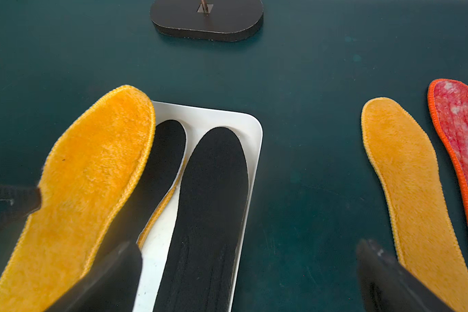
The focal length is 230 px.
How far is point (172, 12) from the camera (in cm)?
45.1
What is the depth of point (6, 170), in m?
0.31
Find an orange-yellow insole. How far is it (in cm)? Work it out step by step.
Position in the image: (400, 151)
Edges: (390, 221), (445, 204)
Span in the image = sqrt((445 - 390)**2 + (221 - 204)**2) = 58 px
Actual span ~ 6.7 cm
Distance from the camera = focal length * actual span / span in the image = 230 * 6.7 / 58 = 26.6 cm
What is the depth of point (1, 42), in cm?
46.3
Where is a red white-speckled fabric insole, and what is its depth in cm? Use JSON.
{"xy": [466, 124], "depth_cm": 30.2}
